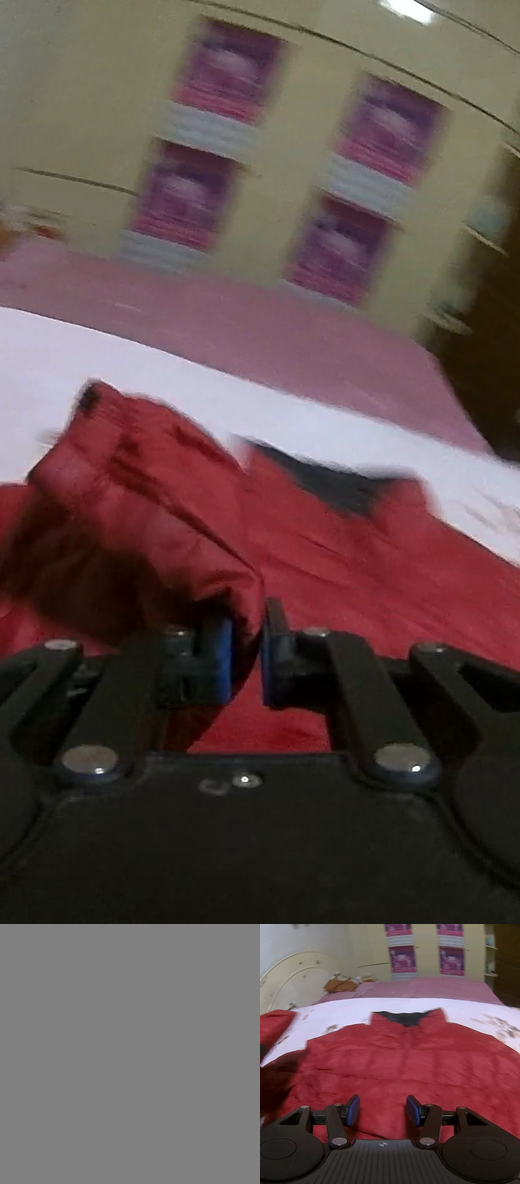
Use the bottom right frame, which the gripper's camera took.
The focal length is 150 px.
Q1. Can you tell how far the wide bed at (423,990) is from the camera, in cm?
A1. 126.6 cm.

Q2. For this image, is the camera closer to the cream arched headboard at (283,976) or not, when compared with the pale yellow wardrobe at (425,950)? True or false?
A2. True.

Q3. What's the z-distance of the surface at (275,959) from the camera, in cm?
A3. 81.7 cm.

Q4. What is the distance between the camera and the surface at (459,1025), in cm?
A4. 30.0 cm.

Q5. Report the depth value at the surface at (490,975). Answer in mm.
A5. 1785 mm.

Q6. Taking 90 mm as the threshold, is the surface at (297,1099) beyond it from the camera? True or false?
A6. True.

